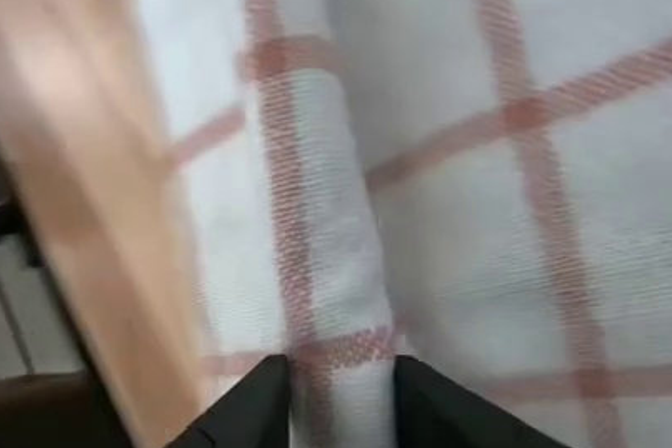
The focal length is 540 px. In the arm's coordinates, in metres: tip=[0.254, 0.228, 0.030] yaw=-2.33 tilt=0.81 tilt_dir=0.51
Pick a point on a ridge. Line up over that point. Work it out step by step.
Ridge: pixel (339, 403)
Where the gripper would land: (348, 382)
Offset right in the picture ≈ 0.003 m
Offset up in the picture ≈ -0.001 m
Picture right, in the arm's axes = (cos(yaw), sin(yaw)) = (cos(-2.33), sin(-2.33)) = (-0.688, -0.725)
Picture up, in the arm's axes = (-sin(yaw), cos(yaw)) = (0.725, -0.688)
Move = offset right × picture right + offset up × picture up = 0.003 × (-0.688, -0.725) + (-0.001) × (0.725, -0.688) = (-0.003, -0.001) m
Goal = tip + move = (0.254, 0.228) + (-0.003, -0.001) = (0.251, 0.227) m
Length of the move = √((-0.003)² + (-0.001)²) = 0.003 m
Lined up already (within 0.02 m)? 0.003 < 0.02, so yes
